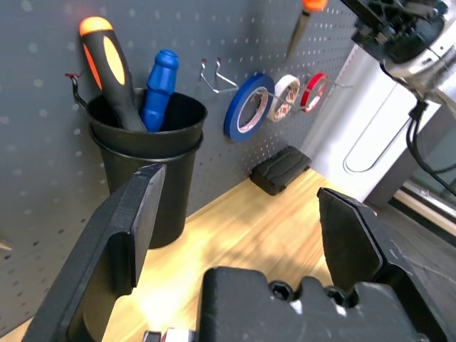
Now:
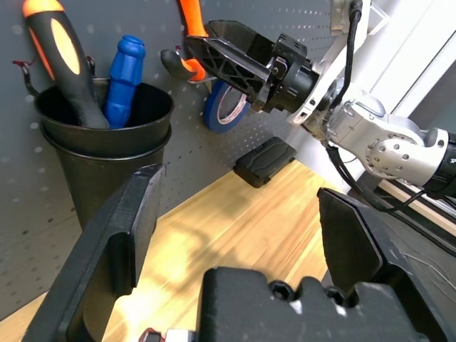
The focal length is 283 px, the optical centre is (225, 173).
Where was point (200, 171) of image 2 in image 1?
[219, 178]
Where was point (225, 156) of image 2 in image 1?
[242, 164]
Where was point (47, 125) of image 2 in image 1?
[98, 128]
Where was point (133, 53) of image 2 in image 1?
[169, 65]
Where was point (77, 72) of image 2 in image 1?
[122, 82]
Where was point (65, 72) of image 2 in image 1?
[112, 82]
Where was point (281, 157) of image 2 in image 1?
[296, 165]
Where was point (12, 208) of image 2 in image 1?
[53, 207]
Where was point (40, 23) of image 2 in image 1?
[94, 41]
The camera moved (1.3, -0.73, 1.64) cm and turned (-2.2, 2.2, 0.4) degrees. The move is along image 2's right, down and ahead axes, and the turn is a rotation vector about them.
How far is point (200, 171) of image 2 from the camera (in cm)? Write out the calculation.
In image 1: (219, 178)
Lens distortion: small
Without the rotation = (219, 178) rotated by (2.2, -2.2, -0.4) degrees = (208, 167)
Parallax in x = 208 - 200 = 8 px, too small to triangulate
Estimated depth ≈ 53.0 cm
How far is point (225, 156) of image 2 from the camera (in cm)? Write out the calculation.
In image 1: (242, 164)
Lens distortion: small
Without the rotation = (242, 164) rotated by (2.2, -2.2, -0.4) degrees = (231, 153)
Parallax in x = 231 - 225 = 6 px, too small to triangulate
Estimated depth ≈ 58.5 cm
